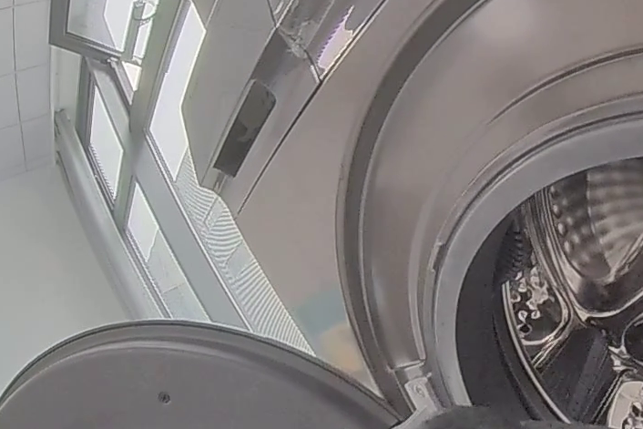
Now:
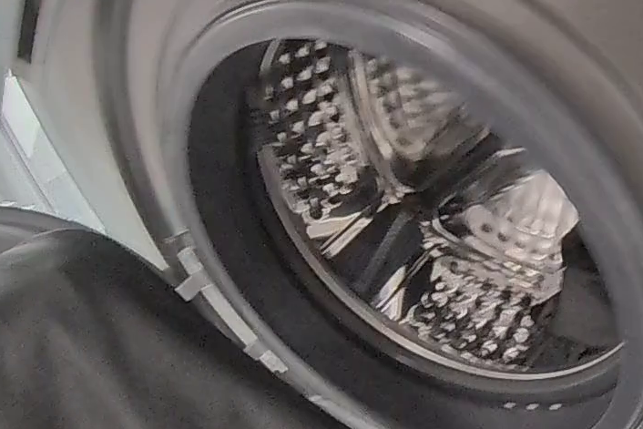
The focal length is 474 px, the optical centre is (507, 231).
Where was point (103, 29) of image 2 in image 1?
[364, 138]
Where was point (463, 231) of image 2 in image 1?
out of view
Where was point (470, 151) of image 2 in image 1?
out of view
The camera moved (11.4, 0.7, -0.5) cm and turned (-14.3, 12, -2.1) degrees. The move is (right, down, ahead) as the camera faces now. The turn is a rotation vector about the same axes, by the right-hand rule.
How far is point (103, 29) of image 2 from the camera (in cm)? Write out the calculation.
Match in image 1: (364, 138)
Lens distortion: too large to triangulate
Estimated depth ≈ 21.2 cm
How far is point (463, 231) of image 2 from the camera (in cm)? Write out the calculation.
Match in image 1: out of view, so can't triangulate
Estimated depth ≈ 60.8 cm
